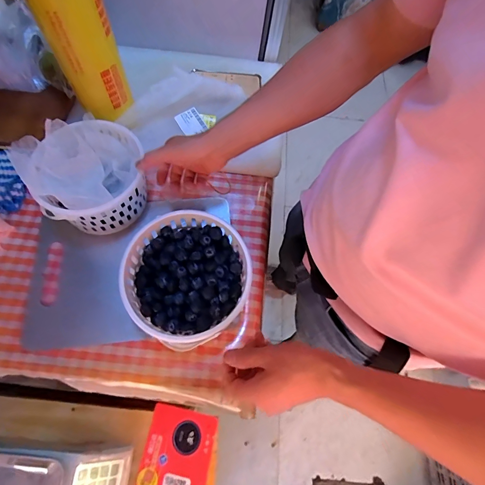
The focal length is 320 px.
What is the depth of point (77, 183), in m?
0.48
